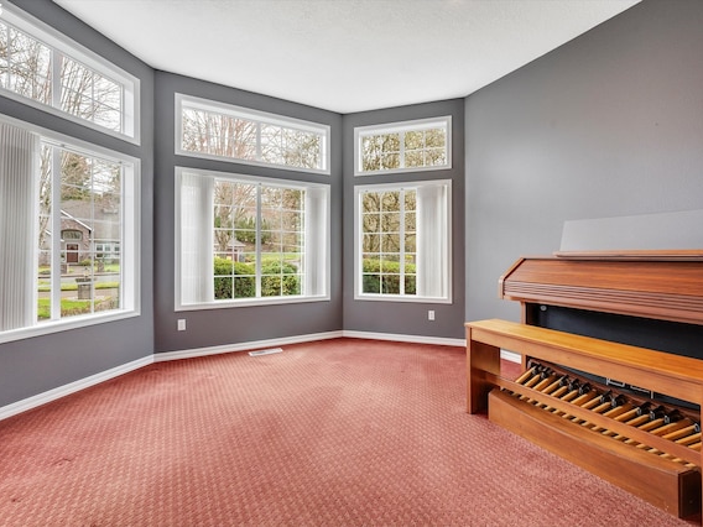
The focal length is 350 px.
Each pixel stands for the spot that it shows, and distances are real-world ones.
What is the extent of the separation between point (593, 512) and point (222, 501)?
1.66 meters

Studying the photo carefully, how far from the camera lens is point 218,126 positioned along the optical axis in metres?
4.14

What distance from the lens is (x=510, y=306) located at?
148 inches

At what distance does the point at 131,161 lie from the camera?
3417 mm

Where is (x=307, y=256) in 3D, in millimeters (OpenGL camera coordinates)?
(-596, 91, -4719)

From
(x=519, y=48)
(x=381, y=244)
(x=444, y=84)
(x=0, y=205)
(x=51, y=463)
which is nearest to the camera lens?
(x=51, y=463)

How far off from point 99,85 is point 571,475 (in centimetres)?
462

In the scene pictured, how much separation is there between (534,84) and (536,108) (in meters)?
0.24

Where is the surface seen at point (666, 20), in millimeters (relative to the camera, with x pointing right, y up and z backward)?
(2226, 1722, -2556)

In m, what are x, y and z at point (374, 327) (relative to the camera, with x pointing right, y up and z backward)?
(0.31, -0.87, -4.78)

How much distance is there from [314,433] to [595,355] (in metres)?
1.65

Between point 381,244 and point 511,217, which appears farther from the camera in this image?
point 381,244

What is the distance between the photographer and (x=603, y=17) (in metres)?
2.89

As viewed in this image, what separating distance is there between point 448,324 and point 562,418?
7.66 ft

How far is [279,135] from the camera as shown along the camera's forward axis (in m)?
4.52

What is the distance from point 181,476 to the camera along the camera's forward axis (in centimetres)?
177

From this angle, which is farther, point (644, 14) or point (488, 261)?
point (488, 261)

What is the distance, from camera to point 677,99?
252 cm

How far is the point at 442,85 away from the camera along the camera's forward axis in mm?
4056

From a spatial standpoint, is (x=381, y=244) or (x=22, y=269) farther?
(x=381, y=244)

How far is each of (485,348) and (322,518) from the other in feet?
5.37

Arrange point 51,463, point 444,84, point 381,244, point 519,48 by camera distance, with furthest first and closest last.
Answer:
point 381,244, point 444,84, point 519,48, point 51,463

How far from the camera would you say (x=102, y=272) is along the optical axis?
3.23 meters
